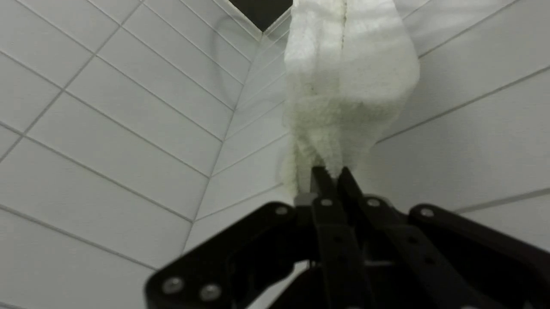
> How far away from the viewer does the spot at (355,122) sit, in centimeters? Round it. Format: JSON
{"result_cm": 17}
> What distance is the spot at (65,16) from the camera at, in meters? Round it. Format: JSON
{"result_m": 0.42}
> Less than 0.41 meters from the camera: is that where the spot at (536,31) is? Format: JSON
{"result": true}
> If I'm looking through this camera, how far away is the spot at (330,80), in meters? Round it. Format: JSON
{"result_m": 0.18}
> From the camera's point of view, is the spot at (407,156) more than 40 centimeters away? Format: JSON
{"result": false}
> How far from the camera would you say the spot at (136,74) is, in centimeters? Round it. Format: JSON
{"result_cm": 46}
